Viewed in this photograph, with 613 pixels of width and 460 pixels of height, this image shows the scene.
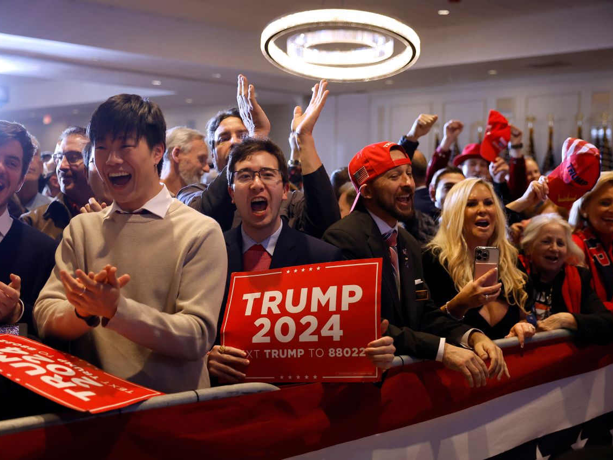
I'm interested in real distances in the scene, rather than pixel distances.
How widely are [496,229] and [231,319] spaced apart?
1.60 metres

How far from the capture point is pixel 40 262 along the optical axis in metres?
2.08

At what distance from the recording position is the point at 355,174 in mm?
2631

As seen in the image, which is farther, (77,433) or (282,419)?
(282,419)

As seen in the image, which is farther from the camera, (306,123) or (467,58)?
(467,58)

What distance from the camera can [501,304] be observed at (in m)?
2.81

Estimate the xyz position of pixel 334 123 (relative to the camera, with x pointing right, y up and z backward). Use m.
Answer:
(0.55, 2.11, -12.42)

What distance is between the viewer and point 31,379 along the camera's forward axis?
53.3 inches

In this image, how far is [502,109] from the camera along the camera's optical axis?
1071cm

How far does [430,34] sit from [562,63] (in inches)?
79.4

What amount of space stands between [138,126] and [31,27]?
24.4 feet

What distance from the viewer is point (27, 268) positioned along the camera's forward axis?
204cm

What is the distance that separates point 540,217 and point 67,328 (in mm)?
2521

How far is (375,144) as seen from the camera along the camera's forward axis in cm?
266

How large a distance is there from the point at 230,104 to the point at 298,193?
1027cm

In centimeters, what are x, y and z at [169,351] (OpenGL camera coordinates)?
(-33, -29, -149)

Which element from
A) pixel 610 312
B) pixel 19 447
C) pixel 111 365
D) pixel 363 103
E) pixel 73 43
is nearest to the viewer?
pixel 19 447

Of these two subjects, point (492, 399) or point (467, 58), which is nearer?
point (492, 399)

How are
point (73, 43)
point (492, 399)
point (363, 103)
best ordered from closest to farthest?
point (492, 399) → point (73, 43) → point (363, 103)

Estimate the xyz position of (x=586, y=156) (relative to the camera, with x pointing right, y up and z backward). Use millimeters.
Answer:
(1489, 388, -3341)

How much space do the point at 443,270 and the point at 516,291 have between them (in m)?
0.36

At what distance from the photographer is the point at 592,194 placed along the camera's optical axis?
374cm

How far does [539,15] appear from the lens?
8.77 metres
